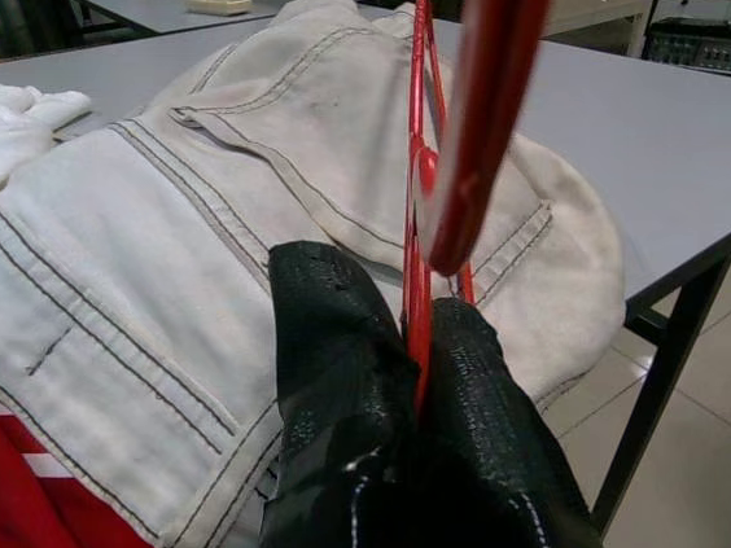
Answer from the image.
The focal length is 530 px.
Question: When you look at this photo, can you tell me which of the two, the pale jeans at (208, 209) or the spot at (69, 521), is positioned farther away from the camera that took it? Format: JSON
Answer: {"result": "pale jeans at (208, 209)"}

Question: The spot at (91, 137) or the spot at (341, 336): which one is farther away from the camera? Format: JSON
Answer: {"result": "spot at (91, 137)"}

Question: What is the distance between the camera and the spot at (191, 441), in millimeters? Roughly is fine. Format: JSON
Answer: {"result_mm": 135}

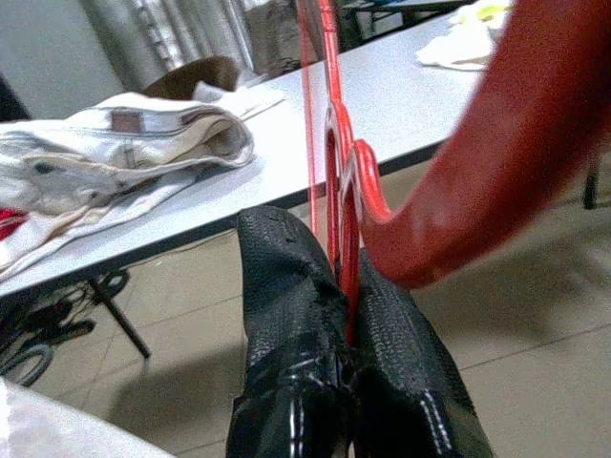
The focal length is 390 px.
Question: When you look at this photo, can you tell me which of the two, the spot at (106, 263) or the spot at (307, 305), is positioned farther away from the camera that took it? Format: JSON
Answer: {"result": "spot at (106, 263)"}

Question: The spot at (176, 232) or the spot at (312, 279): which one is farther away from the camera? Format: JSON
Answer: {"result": "spot at (176, 232)"}

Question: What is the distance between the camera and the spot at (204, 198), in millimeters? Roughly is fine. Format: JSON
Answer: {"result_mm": 450}

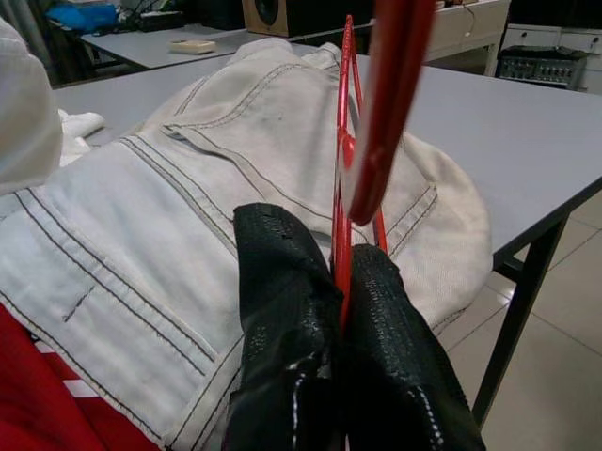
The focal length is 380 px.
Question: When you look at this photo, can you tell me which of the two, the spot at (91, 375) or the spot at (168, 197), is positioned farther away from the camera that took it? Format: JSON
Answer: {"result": "spot at (168, 197)"}

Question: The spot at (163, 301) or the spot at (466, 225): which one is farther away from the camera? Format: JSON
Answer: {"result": "spot at (466, 225)"}

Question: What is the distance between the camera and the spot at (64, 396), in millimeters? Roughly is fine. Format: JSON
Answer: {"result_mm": 136}

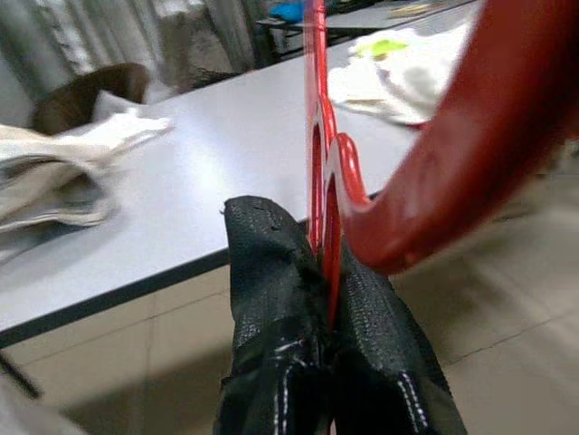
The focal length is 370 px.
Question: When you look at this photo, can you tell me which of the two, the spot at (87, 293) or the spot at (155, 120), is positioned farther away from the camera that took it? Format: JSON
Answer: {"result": "spot at (155, 120)"}

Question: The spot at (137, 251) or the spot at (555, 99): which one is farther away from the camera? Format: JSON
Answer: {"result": "spot at (137, 251)"}

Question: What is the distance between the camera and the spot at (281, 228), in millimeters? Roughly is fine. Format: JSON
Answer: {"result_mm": 79}

